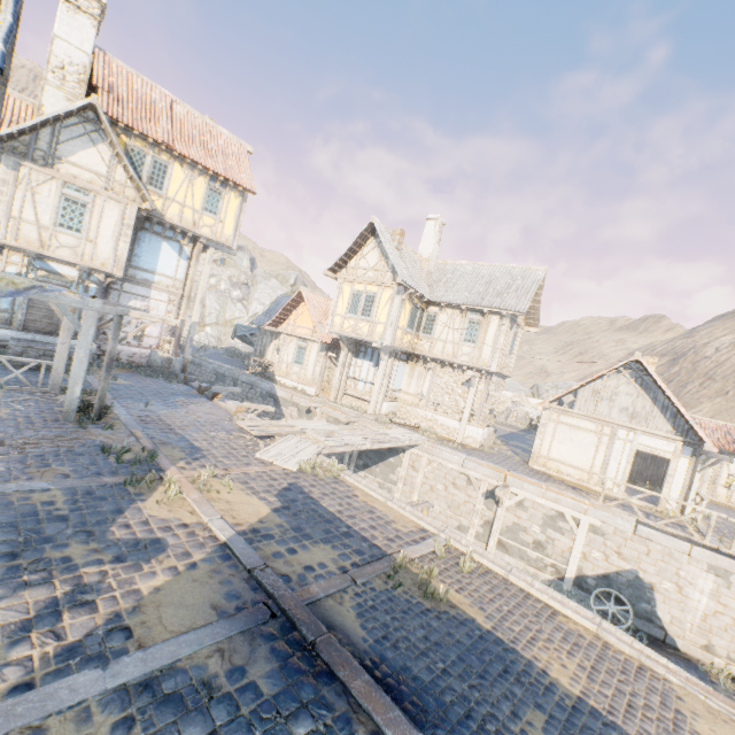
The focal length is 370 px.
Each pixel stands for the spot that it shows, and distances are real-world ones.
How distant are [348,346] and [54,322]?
13.1m

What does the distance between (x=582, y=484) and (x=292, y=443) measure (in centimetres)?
1324

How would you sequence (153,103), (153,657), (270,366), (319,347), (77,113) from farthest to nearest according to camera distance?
1. (270,366)
2. (319,347)
3. (153,103)
4. (77,113)
5. (153,657)

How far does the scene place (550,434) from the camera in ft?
56.4

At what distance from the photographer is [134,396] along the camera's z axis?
41.3ft

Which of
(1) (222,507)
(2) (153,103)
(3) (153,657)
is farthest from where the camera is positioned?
(2) (153,103)

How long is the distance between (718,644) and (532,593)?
10011 millimetres

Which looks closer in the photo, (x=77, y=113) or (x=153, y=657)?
(x=153, y=657)

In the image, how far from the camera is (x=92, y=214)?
14469 millimetres

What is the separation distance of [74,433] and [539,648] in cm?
992

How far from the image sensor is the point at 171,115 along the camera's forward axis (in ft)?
55.9

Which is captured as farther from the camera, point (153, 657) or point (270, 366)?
point (270, 366)

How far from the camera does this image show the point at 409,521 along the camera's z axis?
8.09 meters

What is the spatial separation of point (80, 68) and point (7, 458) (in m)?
17.0

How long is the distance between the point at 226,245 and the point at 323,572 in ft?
57.3

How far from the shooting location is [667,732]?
4266 millimetres

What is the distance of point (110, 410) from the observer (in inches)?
415

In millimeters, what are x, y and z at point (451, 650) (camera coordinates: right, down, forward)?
(1078, 3614, 4691)

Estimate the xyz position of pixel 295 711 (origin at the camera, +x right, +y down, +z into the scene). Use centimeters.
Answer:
(-67, 320, 342)

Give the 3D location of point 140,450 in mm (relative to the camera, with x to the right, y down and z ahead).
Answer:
(-5130, 1883, 8312)

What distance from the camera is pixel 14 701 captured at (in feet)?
9.65

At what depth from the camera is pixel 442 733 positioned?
11.8ft

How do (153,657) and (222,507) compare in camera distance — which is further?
(222,507)
